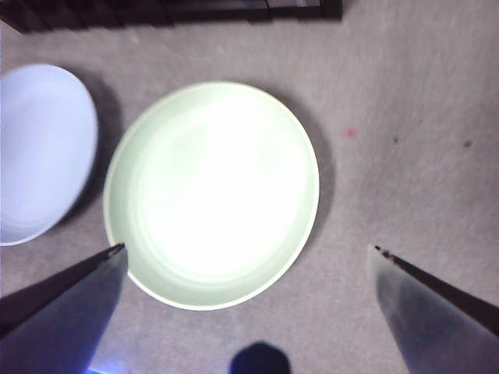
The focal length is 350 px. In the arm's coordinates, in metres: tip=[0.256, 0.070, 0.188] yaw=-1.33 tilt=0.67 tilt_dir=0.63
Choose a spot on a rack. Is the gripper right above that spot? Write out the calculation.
Rack: at (171, 12)
Going straight down, the gripper lands at: (317, 273)
Error right in the image: about -0.139 m
Error up in the image: about 0.261 m
Image right, in the arm's axes = (cos(yaw), sin(yaw)) = (cos(-1.33), sin(-1.33)) = (0.238, -0.971)
Image up, in the arm's axes = (-sin(yaw), cos(yaw)) = (0.971, 0.238)
Move = error right * image right + error up * image up = -0.139 * (0.238, -0.971) + 0.261 * (0.971, 0.238) = (0.220, 0.197) m
New position = tip + move = (0.256, 0.070) + (0.220, 0.197) = (0.476, 0.267) m
Distance to move = sqrt(0.220^2 + 0.197^2) = 0.295 m
Lined up (within 0.02 m)? 0.295 >= 0.02, so no
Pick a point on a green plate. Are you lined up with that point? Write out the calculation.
Green plate: at (211, 194)
Going straight down, the gripper lands at: (317, 273)
Error right in the image: about -0.095 m
Error up in the image: about 0.070 m
Image right, in the arm's axes = (cos(yaw), sin(yaw)) = (cos(-1.33), sin(-1.33)) = (0.238, -0.971)
Image up, in the arm's axes = (-sin(yaw), cos(yaw)) = (0.971, 0.238)
Move = error right * image right + error up * image up = -0.095 * (0.238, -0.971) + 0.070 * (0.971, 0.238) = (0.045, 0.109) m
New position = tip + move = (0.256, 0.070) + (0.045, 0.109) = (0.301, 0.179) m
Distance to move = sqrt(0.045^2 + 0.109^2) = 0.118 m
Lined up (within 0.02 m)? 0.118 >= 0.02, so no
